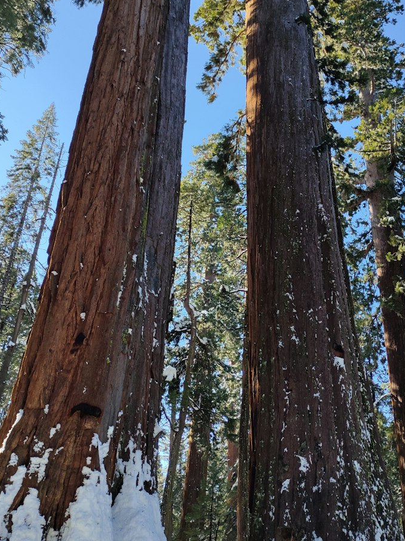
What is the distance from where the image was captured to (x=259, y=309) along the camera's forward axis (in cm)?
402

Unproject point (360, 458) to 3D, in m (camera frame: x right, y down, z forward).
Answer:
(1.13, 1.35, 3.27)

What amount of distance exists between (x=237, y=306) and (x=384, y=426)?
5927mm

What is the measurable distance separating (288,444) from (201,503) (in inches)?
459

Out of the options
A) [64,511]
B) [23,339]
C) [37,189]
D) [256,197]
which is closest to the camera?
[64,511]

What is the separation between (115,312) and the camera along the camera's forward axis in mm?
2798

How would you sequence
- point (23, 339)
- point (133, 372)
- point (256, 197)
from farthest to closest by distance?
point (23, 339) → point (256, 197) → point (133, 372)

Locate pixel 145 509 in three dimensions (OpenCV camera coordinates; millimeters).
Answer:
(-303, 1287, 2564)

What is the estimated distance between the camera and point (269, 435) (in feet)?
11.2

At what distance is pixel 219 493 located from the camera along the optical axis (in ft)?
55.4

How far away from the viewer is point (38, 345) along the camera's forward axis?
2.63 meters

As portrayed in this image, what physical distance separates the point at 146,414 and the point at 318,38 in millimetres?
8157

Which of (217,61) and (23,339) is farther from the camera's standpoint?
(23,339)

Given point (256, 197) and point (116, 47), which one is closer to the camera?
point (116, 47)

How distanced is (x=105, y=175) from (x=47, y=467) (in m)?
1.76

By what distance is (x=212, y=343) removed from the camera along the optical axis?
46.1ft

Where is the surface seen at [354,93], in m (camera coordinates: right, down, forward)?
(2.32, -2.71, 6.81)

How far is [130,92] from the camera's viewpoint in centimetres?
341

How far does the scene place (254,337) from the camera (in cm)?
398

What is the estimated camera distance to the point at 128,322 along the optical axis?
292 cm

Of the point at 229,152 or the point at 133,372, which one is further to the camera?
the point at 229,152

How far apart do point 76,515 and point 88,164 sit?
80.9 inches

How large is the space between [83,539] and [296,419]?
1.70m
